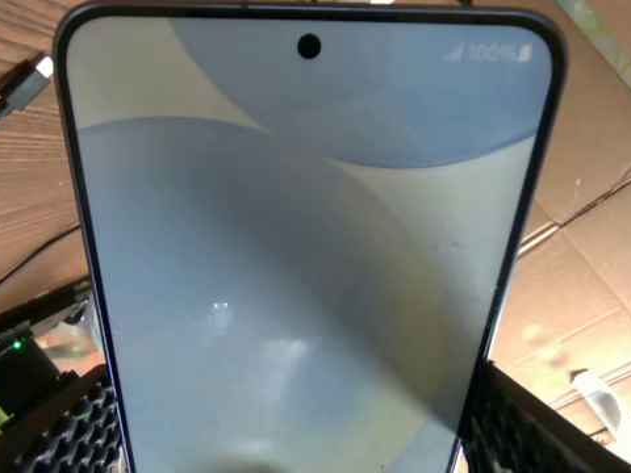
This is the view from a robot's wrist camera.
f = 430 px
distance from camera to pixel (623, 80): 756 mm
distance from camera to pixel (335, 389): 86 mm
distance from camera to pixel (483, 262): 76 mm
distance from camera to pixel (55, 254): 398 mm
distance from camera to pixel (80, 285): 543 mm
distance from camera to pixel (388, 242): 73 mm
